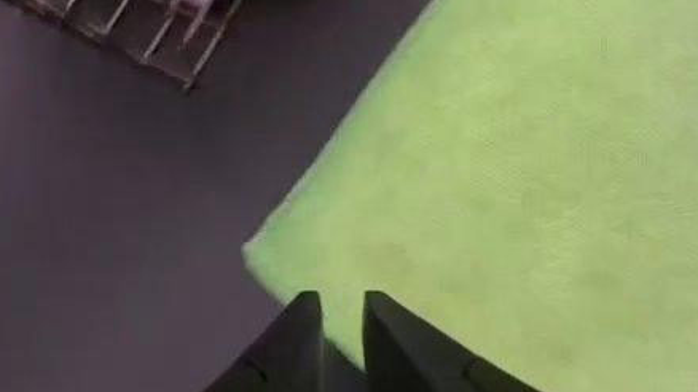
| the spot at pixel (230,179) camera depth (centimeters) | 22.2 |
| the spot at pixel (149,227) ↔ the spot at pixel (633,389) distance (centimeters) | 20.2 |
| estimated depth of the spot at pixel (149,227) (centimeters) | 21.8 |
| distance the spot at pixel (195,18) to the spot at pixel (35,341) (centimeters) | 16.3 |
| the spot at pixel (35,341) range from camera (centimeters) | 20.9 |
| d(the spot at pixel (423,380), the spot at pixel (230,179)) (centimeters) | 16.8 |
